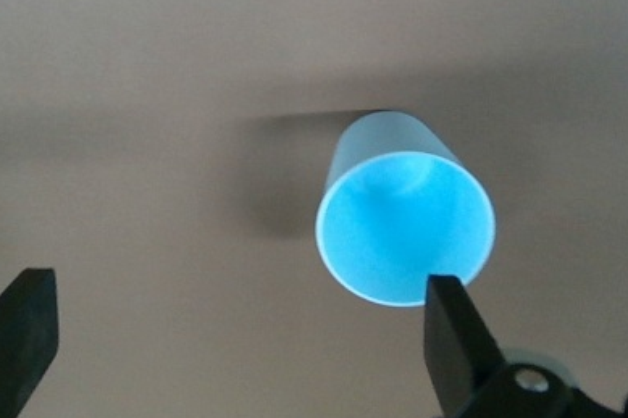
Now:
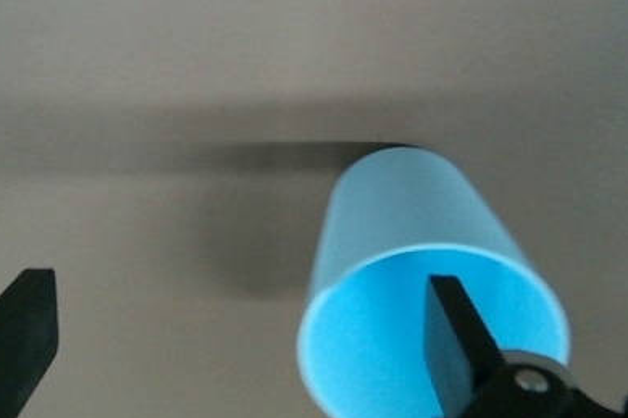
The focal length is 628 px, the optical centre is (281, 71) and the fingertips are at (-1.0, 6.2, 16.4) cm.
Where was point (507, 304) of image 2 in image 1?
[458, 209]
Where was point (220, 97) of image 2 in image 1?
[250, 83]
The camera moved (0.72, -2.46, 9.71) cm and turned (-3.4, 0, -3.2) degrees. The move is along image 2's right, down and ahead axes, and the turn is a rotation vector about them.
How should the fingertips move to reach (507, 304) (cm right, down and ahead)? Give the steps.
Same point in image 1: (458, 209)
Lens distortion: small
Without the rotation = (458, 209) rotated by (3.4, 0, 3.2) degrees = (449, 180)
Disparity in y = 180 - 304 = -124 px
Pixels from centre = 180 - 71 = 109 px
Depth = (focal length * move down - pixels from centre * move ahead) / disparity = (628 * (-2.46) - 109 * 9.71) / (-124) = (-1544.88 - 1058.39) / (-124) = -2603.27 / (-124) = 21.0 cm
Right of the camera = (x - centre x) * depth / focal length = (507 - 281) * 21.0 / 628 = 7.6 cm
Down from the camera = (y - centre y) * depth / focal length = (304 - 71) * 21.0 / 628 = 7.8 cm
From the fingertips = (right, down, depth) - fingertips = (7.6, 7.8, 21.0) - (-1.0, 6.2, 16.4) = (8.6, 1.6, 4.6) cm
Is that point where the fingertips would close? no
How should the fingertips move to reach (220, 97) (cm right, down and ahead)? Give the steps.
Same point in image 1: (250, 83)
Lens distortion: small
Without the rotation = (250, 83) rotated by (3.4, 0, 3.2) degrees = (250, 44)
Disparity in y = 44 - 97 = -53 px
Pixels from centre = 44 - 71 = -27 px
Depth = (focal length * move down - pixels from centre * move ahead) / disparity = (628 * (-2.46) - (-27) * 9.71) / (-53) = (-1544.88 - (-262.17)) / (-53) = -1282.71 / (-53) = 24.2 cm
Right of the camera = (x - centre x) * depth / focal length = (220 - 281) * 24.2 / 628 = -2.4 cm
Down from the camera = (y - centre y) * depth / focal length = (97 - 71) * 24.2 / 628 = 1.0 cm
From the fingertips = (right, down, depth) - fingertips = (-2.4, 1.0, 24.2) - (-1.0, 6.2, 16.4) = (-1.4, -5.2, 7.8) cm
Is that point where the fingertips would close? no
